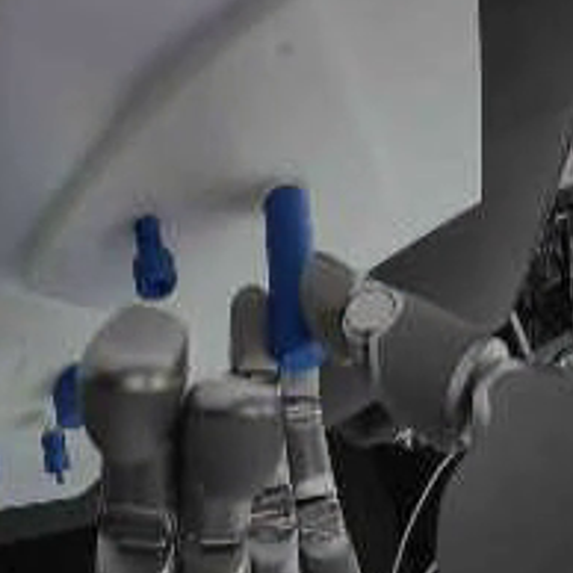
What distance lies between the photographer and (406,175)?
0.179 meters

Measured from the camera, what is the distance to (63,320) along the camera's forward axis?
0.505 feet

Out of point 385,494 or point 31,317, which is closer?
point 31,317

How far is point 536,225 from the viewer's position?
286 millimetres

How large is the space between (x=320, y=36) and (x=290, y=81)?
0.53 inches

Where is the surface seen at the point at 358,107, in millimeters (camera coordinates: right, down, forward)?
(23, -51, 137)

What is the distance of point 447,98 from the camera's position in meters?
0.146

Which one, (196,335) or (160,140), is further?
(196,335)

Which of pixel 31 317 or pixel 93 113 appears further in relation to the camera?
pixel 31 317

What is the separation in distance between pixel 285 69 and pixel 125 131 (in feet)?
0.150

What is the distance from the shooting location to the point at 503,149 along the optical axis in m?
0.190

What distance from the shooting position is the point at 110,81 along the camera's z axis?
0.097 meters

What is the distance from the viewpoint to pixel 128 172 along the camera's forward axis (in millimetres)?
117

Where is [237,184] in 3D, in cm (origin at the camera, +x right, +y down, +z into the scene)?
(-1.7, -2.9, 14.1)

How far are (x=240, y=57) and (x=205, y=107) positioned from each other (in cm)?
1.5

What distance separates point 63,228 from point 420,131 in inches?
5.26

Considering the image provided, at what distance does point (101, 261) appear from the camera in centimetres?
13.9
